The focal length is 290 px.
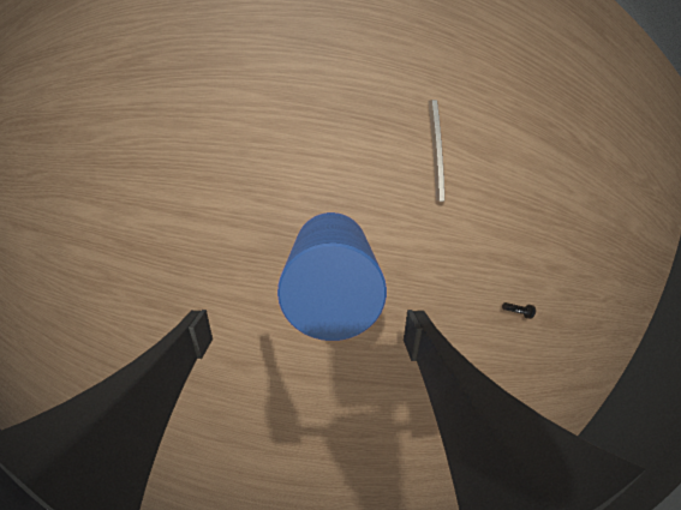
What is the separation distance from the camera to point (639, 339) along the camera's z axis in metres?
0.232

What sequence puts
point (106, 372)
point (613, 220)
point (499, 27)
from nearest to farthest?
point (499, 27), point (613, 220), point (106, 372)

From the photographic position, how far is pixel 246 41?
5.22 inches

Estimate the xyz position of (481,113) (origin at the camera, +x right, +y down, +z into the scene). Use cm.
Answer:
(8.9, -8.8, 15.1)

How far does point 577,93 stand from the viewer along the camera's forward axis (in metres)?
0.143

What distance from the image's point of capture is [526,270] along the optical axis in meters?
0.187

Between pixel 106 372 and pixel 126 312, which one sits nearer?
pixel 126 312

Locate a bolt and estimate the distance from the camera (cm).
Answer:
(520, 309), 18.8 cm

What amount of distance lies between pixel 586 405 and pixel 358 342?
0.369 meters

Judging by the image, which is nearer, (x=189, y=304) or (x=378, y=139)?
(x=378, y=139)

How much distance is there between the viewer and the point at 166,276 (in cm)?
17.8

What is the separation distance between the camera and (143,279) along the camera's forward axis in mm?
178

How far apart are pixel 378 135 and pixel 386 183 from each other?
29 millimetres

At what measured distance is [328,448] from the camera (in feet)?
0.788

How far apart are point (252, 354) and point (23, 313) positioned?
0.312 m

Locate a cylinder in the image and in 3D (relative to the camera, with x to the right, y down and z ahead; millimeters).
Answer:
[332,280], at (-3, 10, 109)

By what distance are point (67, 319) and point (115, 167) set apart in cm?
17.3

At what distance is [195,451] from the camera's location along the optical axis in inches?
9.69

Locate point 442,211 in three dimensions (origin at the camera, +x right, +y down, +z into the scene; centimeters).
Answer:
(6.4, -2.7, 17.1)
